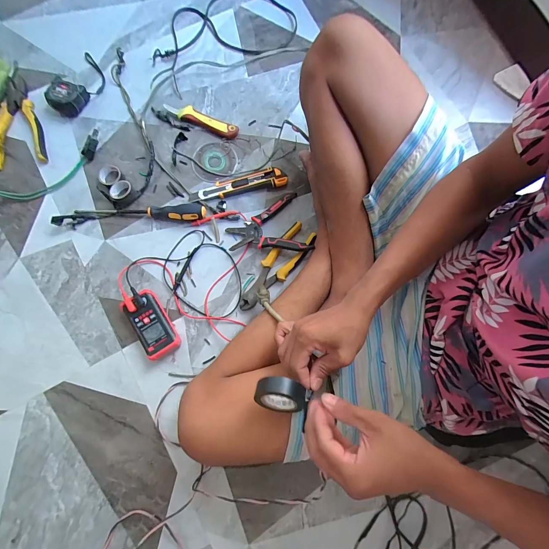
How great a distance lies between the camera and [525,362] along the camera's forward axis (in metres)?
0.242

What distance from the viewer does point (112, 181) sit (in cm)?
59.9

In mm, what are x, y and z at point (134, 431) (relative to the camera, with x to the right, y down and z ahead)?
(-243, 276, 506)

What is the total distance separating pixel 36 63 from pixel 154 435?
0.811 metres

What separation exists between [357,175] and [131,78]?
54.8 cm

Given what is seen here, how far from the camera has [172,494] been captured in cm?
47.5

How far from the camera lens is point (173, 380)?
519 mm

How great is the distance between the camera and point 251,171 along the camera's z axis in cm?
60.6

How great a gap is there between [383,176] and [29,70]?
76.7 centimetres

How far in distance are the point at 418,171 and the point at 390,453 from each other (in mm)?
373

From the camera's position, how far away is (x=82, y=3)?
714mm

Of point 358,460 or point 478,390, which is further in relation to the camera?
point 478,390

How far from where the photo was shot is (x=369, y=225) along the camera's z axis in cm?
47.4

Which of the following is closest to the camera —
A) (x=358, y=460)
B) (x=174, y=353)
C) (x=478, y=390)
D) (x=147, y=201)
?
(x=358, y=460)

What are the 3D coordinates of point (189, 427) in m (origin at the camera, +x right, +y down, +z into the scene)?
(-0.107, 0.197, 0.367)

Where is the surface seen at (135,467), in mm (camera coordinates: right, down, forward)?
(-236, 331, 490)

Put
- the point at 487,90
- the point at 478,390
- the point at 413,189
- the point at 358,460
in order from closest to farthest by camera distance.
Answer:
the point at 358,460
the point at 478,390
the point at 413,189
the point at 487,90

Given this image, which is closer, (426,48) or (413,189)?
(413,189)

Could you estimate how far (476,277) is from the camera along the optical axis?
35.2 centimetres

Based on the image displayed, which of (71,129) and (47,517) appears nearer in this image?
(47,517)

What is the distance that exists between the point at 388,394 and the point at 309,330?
16.0 cm

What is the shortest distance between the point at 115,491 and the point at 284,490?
0.284 meters

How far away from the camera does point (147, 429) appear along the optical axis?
50.5 centimetres
